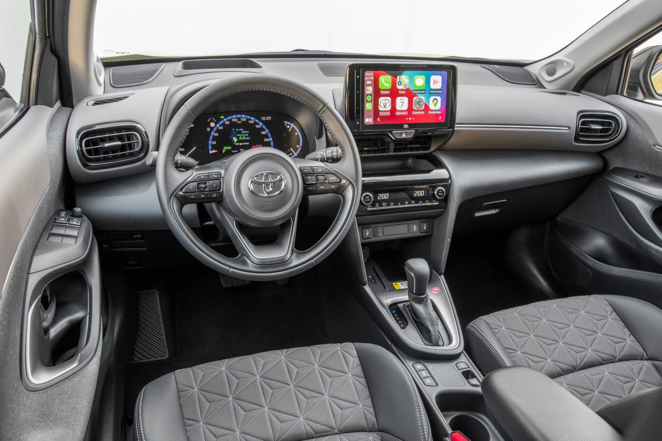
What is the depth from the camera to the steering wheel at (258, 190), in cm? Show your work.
Edges: (257, 74), (257, 281)
Physical span across the view: about 37.2 cm
Span in the image = 281 - 74 = 207 px
Focal length: about 500 px
Depth = focal length * physical span / span in the image = 500 * 37.2 / 207 = 89.9 cm
